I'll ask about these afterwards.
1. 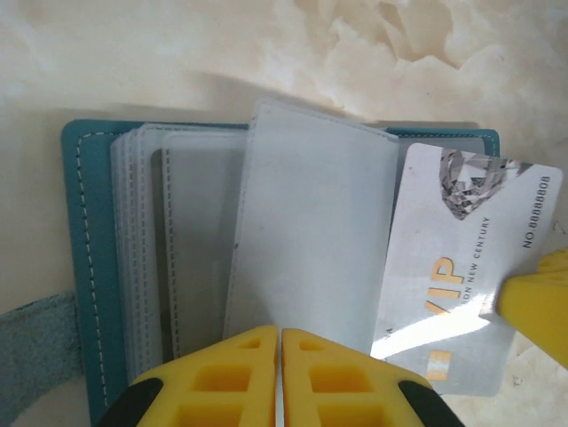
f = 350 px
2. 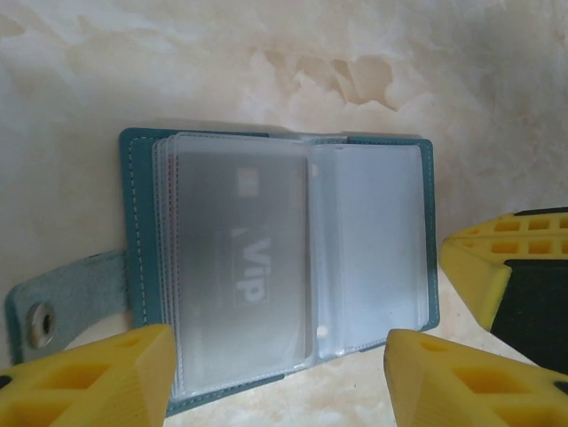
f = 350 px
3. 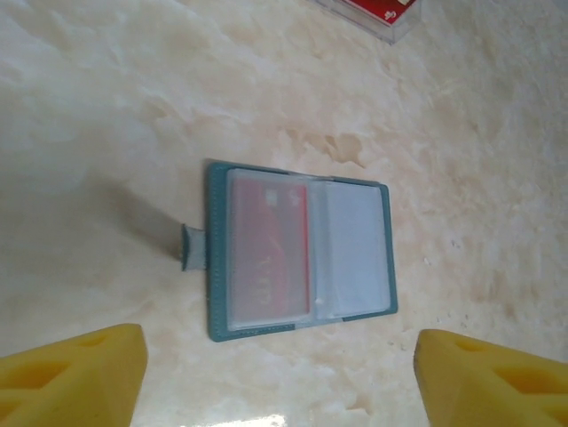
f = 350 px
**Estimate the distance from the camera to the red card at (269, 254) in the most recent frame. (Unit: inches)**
It's roughly 8.5 inches from the lens.

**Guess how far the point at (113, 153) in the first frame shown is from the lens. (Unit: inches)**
Depth: 3.2 inches.

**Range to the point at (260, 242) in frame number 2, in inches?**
5.4 inches or so.

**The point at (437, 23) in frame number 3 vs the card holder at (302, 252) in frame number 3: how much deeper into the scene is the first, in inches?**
by 6.3 inches

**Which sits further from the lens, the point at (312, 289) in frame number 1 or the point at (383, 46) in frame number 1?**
It would be the point at (383, 46) in frame number 1.

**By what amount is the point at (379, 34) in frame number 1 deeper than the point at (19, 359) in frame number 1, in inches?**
The point at (379, 34) in frame number 1 is farther by 2.0 inches.

